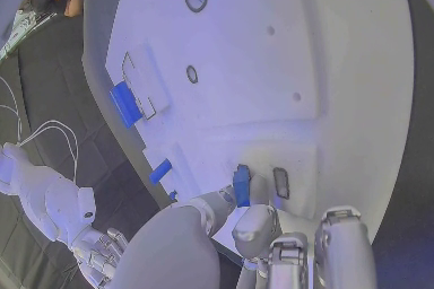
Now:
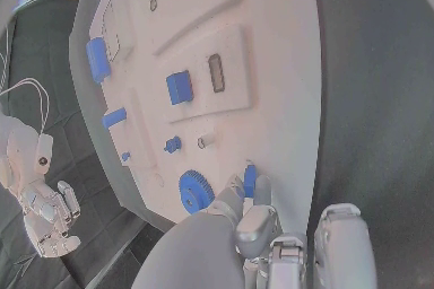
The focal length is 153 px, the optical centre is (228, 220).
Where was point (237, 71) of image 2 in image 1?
[305, 191]
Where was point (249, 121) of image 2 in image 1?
[308, 221]
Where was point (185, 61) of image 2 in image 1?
[244, 154]
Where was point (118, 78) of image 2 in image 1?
[154, 125]
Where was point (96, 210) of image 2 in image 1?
[135, 211]
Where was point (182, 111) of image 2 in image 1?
hidden
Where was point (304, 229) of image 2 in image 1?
out of view
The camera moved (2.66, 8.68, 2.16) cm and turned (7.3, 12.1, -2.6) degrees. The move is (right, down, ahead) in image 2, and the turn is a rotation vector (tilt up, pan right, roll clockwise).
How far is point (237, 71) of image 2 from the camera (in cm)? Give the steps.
Same point in image 1: (305, 191)
Lens distortion: too large to triangulate
Estimated depth ≈ 9.3 cm
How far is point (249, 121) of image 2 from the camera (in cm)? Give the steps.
Same point in image 1: (308, 221)
Lens distortion: too large to triangulate
Estimated depth ≈ 11.8 cm
